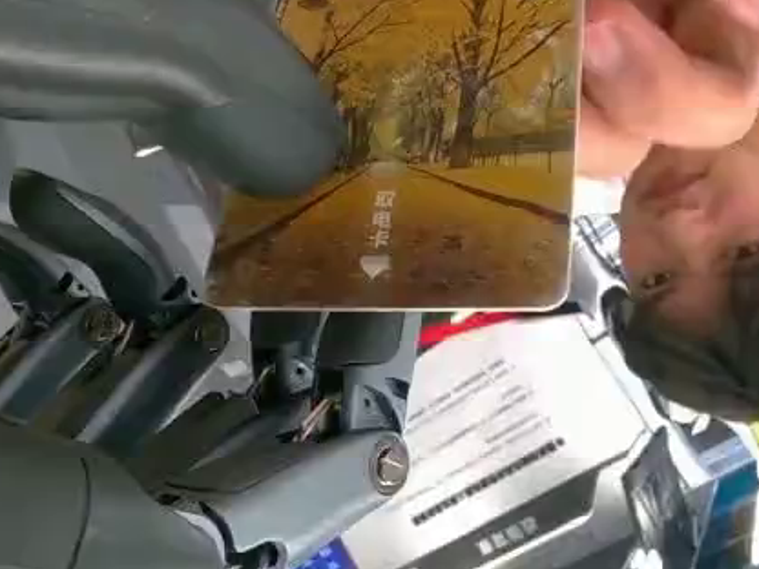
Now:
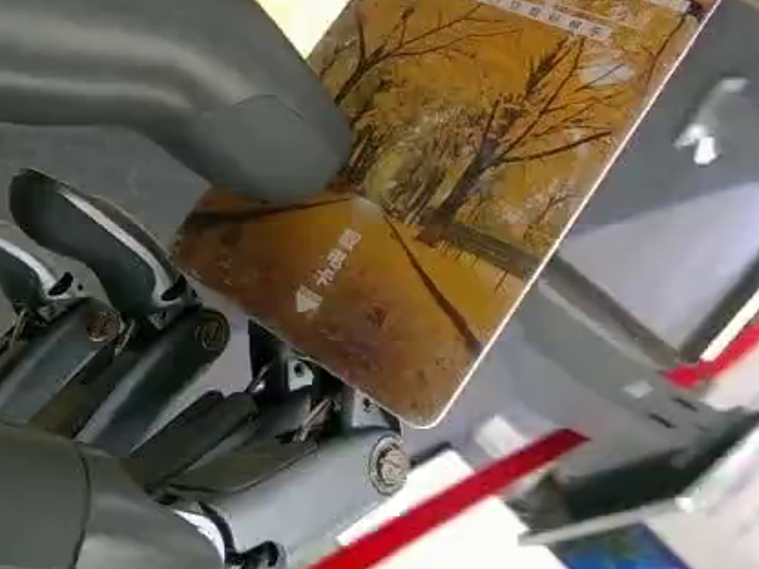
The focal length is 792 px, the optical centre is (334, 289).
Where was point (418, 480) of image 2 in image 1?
hidden
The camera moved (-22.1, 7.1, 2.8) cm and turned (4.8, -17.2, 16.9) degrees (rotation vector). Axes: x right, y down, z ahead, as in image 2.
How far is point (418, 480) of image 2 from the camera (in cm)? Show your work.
Match in image 1: hidden, so can't triangulate
Estimated depth: about 385.6 cm
